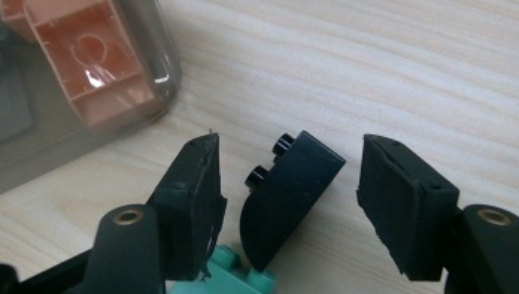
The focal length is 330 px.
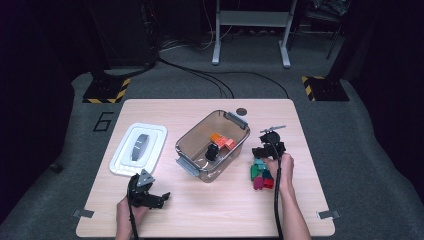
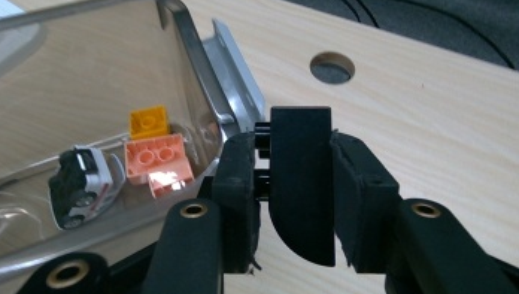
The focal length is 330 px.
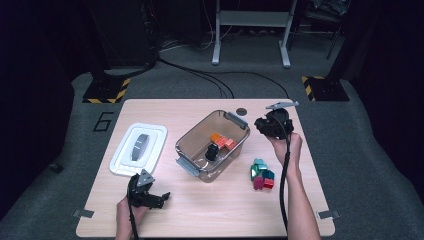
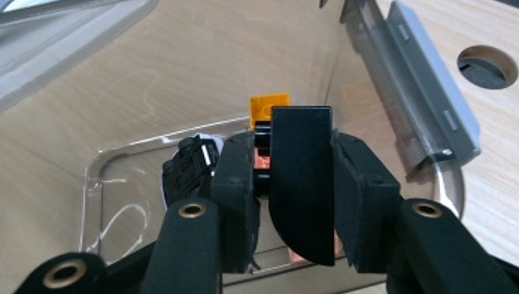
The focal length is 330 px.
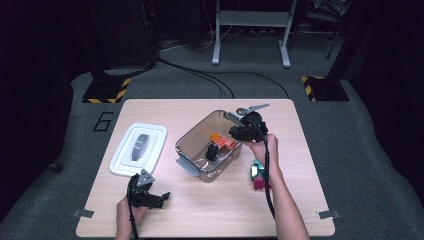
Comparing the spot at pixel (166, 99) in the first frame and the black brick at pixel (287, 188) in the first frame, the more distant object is the spot at pixel (166, 99) in the first frame.
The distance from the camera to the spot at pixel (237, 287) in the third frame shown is 24.6 cm.
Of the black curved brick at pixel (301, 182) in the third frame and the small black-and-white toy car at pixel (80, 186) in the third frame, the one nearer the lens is the black curved brick.
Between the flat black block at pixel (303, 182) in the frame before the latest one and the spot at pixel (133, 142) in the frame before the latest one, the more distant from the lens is the spot at pixel (133, 142) in the frame before the latest one.
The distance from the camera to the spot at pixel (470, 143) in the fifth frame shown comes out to 13.0 cm.
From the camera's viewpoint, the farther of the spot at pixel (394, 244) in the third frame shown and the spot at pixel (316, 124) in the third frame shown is the spot at pixel (316, 124) in the third frame shown.
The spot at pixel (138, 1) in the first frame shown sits 17.7 cm from the camera.
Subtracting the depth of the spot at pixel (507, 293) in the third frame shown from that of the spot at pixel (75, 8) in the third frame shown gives 16.1 cm.
